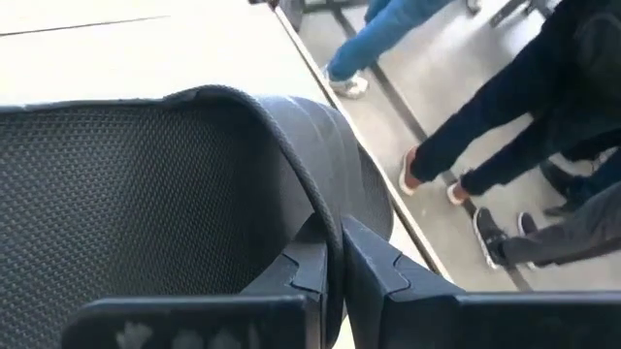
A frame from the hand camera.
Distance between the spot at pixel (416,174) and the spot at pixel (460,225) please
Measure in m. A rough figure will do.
Around 0.37m.
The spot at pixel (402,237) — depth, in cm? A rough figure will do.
The spot at pixel (402,237) sits about 40cm away.
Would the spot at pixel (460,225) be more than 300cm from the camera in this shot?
no
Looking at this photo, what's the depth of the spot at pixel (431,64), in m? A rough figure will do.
Estimated at 2.03m.
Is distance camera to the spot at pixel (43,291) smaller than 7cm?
no
